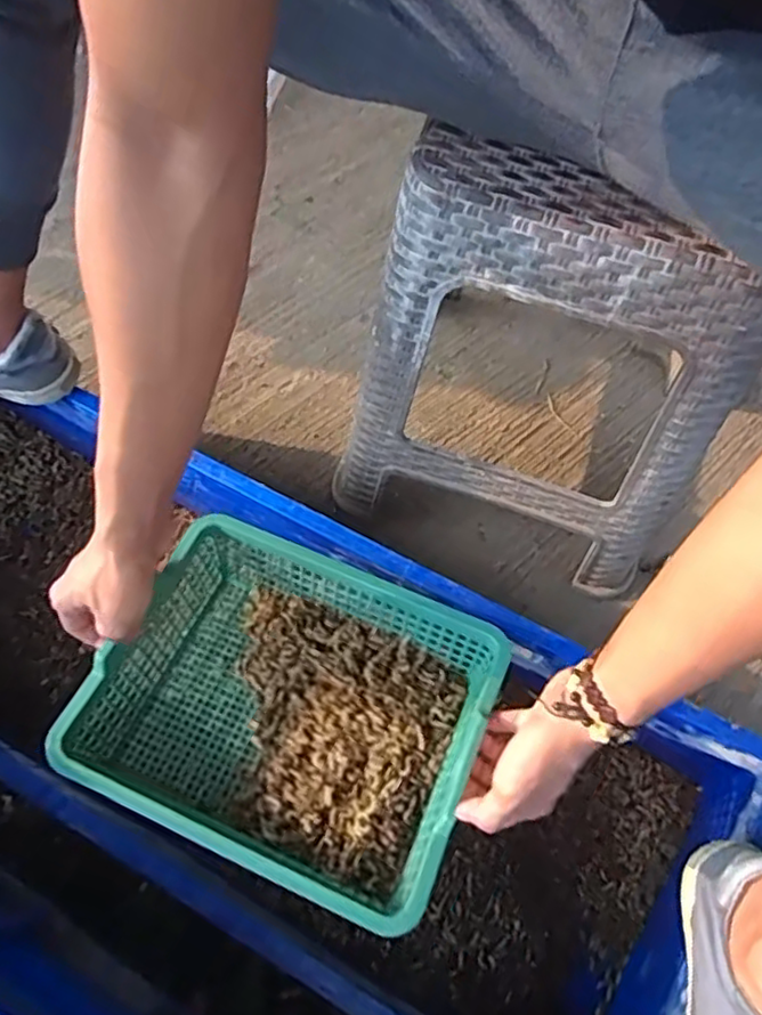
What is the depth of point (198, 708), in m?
0.524
